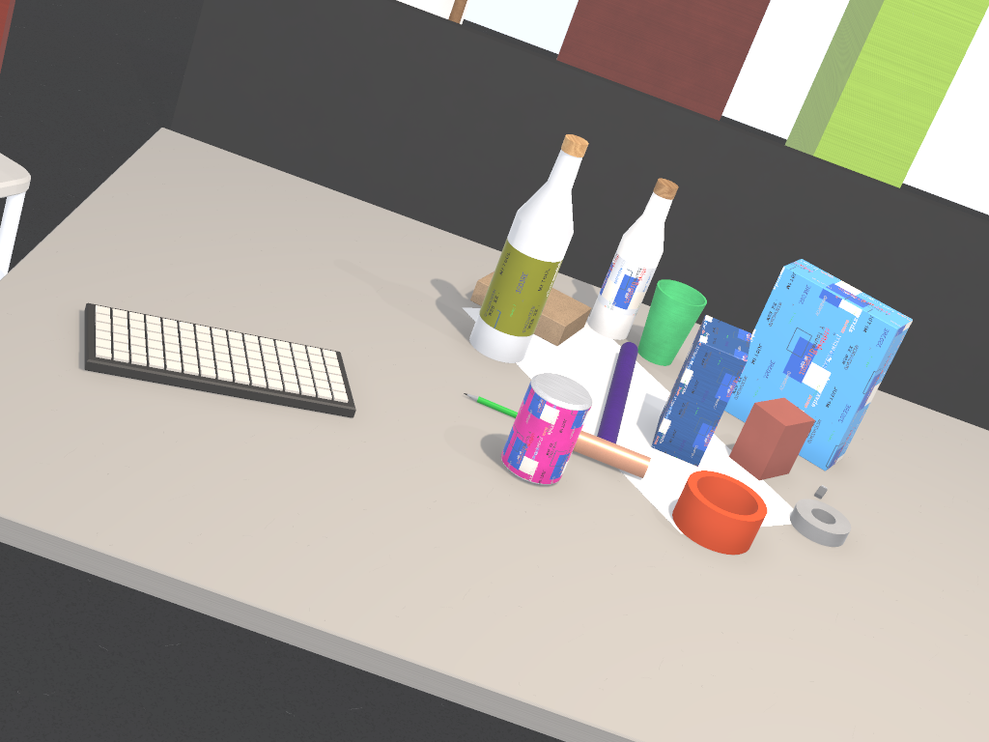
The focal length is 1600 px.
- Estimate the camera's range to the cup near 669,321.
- Around 2.19 metres
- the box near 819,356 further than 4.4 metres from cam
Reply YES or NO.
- NO
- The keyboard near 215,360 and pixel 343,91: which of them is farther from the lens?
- Pixel 343,91
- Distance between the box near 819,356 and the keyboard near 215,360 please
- Around 0.79 metres
